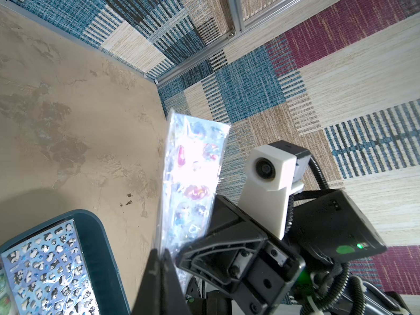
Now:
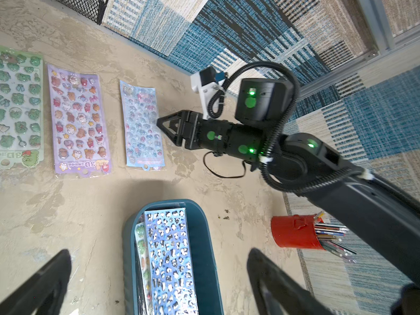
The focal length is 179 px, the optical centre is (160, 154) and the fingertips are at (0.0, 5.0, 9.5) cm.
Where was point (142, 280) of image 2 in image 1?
out of view
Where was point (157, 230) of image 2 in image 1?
[31, 267]
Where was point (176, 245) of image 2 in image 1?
[67, 268]
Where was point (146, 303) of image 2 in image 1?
out of view
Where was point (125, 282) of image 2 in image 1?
out of view
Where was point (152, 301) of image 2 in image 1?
out of view
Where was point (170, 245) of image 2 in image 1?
[57, 273]
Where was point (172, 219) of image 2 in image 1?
[55, 240]
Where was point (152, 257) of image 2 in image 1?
[26, 308]
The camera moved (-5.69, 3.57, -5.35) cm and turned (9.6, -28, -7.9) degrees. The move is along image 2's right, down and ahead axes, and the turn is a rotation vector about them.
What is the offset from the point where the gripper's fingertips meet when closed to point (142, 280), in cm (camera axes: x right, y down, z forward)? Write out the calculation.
Same point in image 1: out of view, so can't triangulate
Estimated depth ≈ 27.5 cm
Right of the camera ≈ -2.8 cm
Down from the camera ≈ 18.1 cm
Offset = (right, down, depth) - fingertips = (-2.8, 18.1, 27.5) - (0.0, 5.0, 9.5) = (-2.8, 13.1, 18.0) cm
Between the fingers? no
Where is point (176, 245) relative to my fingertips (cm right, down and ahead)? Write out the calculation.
Same point in image 1: (67, 268)
Lens distortion: small
Without the rotation = (67, 268) rotated by (-9.6, 28, 7.9) degrees = (141, 286)
Shift in y = 286 - 245 = 41 px
Pixels from centre = 286 - 154 = 132 px
Depth = (focal length · move down - pixels from centre · move ahead) / shift = (179 · 3.57 - 132 · (-5.35)) / 41 = (639.03 - (-706.2)) / 41 = 1345.23 / 41 = 32.8 cm
Right of the camera ≈ 3.0 cm
Down from the camera ≈ 15.5 cm
Offset = (right, down, depth) - fingertips = (3.0, 15.5, 32.8) - (0.0, 5.0, 9.5) = (3.0, 10.5, 23.3) cm
Between the fingers? no
